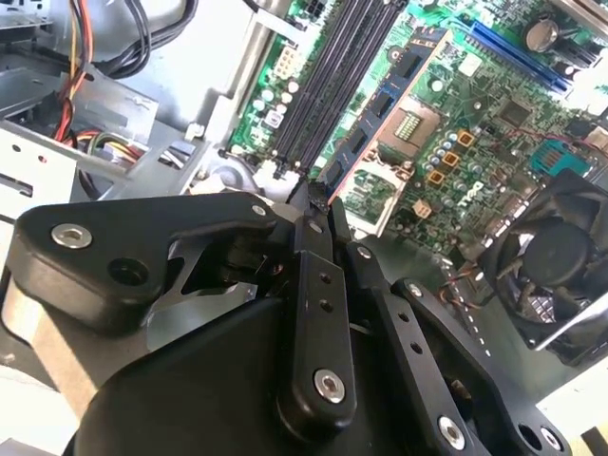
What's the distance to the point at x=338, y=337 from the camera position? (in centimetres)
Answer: Roughly 7.6 centimetres.
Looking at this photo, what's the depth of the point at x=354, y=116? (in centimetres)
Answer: Roughly 29.0 centimetres.
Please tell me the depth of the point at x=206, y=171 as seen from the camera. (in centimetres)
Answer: Roughly 31.2 centimetres.
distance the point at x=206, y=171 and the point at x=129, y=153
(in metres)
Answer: Roughly 0.066 metres.
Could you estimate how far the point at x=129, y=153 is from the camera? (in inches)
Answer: Roughly 12.2 inches.
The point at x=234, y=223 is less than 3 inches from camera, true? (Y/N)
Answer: N.
